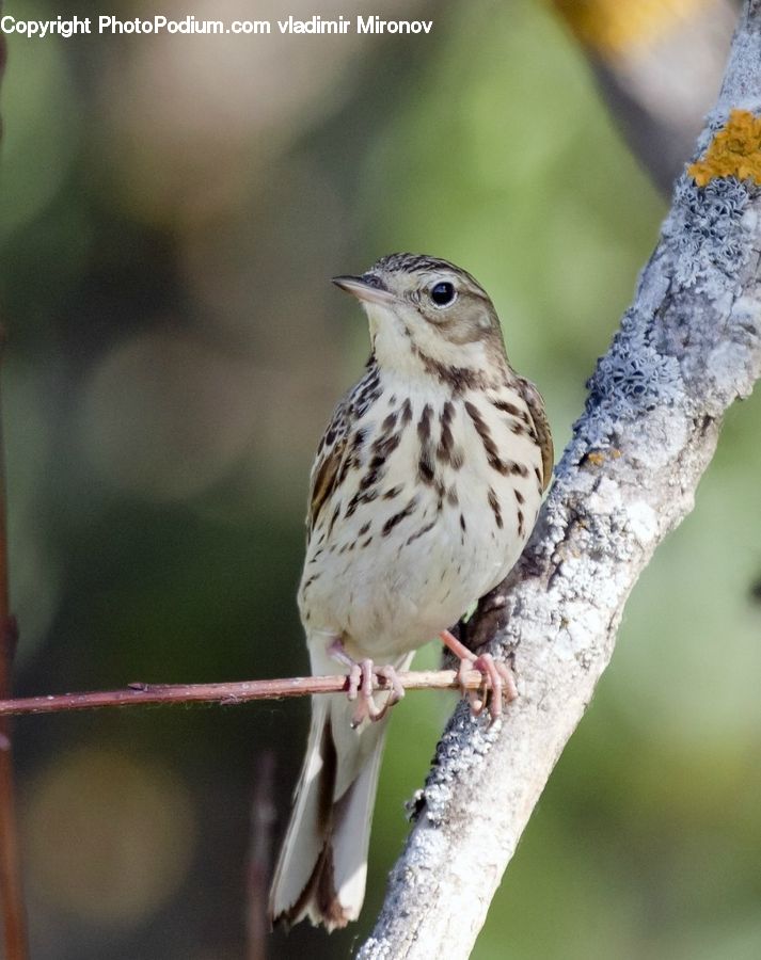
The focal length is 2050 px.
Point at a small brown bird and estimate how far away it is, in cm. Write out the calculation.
Position in the image: (403, 547)
Edges: (313, 921), (462, 270)
Span in the image = sqrt((462 - 313)**2 + (921 - 270)**2) = 668 px
True span ~ 14.0 cm
Distance from the camera = focal length * true span / span in the image = 2050 * 14.0 / 668 = 43.0 cm
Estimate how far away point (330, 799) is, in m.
0.457
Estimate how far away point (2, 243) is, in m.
0.534
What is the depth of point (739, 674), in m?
0.475
